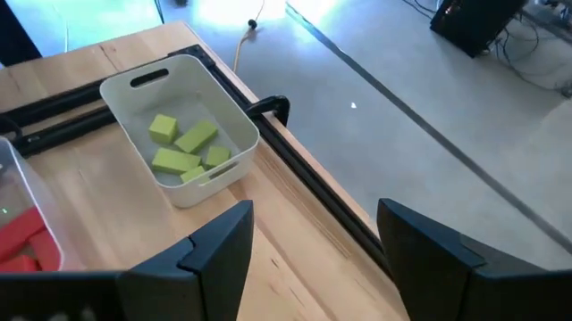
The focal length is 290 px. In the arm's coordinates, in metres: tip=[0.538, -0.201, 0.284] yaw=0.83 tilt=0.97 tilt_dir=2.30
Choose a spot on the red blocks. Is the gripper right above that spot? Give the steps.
Red blocks: pixel (21, 240)
Where the gripper would land: (266, 313)
Gap right in the picture: about -0.276 m
Gap up in the picture: about 0.062 m
Picture right, in the arm's axes = (cos(yaw), sin(yaw)) = (cos(0.83), sin(0.83)) = (0.675, 0.738)
Picture up, in the arm's axes = (-sin(yaw), cos(yaw)) = (-0.738, 0.675)
Move = gap right * picture right + gap up * picture up = -0.276 * (0.675, 0.738) + 0.062 * (-0.738, 0.675) = (-0.232, -0.162) m
New position = tip + move = (0.538, -0.201) + (-0.232, -0.162) = (0.306, -0.363) m
Distance to move = sqrt((-0.232)^2 + (-0.162)^2) = 0.283 m
Lined up (within 0.02 m)? 0.283 >= 0.02, so no
